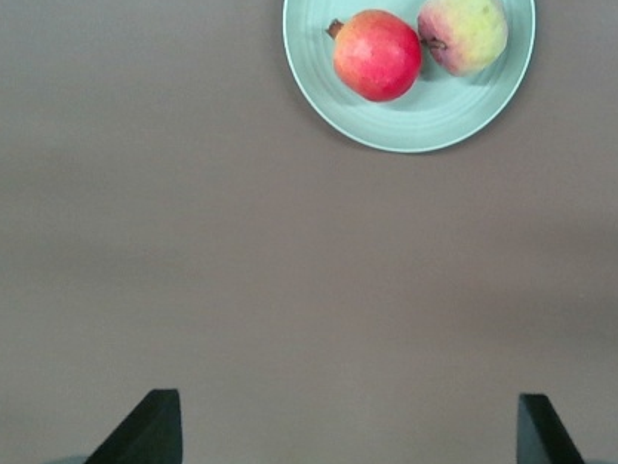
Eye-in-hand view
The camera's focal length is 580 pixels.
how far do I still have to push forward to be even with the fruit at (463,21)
32.2 cm
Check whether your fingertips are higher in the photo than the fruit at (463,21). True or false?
false
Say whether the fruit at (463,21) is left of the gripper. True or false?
false
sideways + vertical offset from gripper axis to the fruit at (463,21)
right by 7.1 cm and up by 16.7 cm
